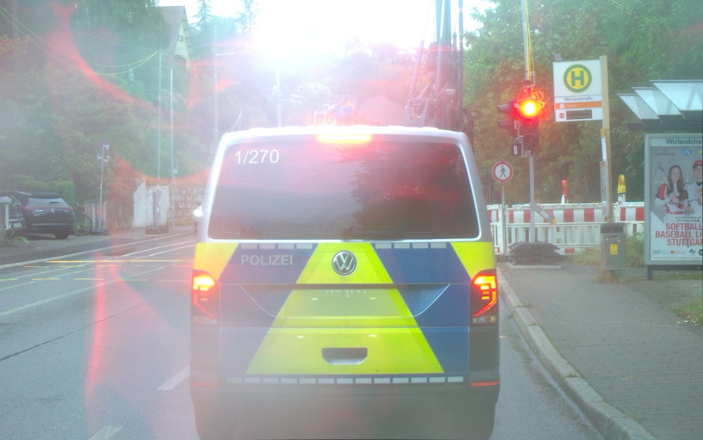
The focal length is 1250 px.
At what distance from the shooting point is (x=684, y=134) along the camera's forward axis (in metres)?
18.9

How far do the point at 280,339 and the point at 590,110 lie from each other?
13.0 m

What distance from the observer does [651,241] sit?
22.7 meters

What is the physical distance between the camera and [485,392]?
7.00 m

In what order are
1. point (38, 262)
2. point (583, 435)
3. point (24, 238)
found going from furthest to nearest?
point (24, 238)
point (38, 262)
point (583, 435)

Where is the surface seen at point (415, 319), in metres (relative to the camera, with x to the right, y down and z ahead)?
(0.37, 0.58, 7.00)

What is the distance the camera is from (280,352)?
7026 mm

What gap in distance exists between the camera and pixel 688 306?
50.3 feet

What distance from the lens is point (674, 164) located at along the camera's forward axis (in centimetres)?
1896

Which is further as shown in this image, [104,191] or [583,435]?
[104,191]

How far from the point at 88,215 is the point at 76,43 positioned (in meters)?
13.5

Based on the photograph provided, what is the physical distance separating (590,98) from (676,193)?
192 cm

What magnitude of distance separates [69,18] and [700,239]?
34.8 m

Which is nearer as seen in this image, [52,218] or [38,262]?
[38,262]

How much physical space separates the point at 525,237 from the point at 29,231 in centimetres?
1654

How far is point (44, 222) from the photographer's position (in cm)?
3645

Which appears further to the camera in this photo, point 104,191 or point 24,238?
point 104,191

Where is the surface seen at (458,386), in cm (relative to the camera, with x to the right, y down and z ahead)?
(61, 95, 702)

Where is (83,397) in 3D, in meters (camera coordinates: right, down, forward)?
(-2.05, 1.39, 9.68)

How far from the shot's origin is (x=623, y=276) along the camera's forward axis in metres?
18.9

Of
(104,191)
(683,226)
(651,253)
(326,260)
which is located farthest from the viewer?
(104,191)

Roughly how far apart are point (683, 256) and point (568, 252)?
504cm

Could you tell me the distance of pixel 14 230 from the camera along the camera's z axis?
3235cm
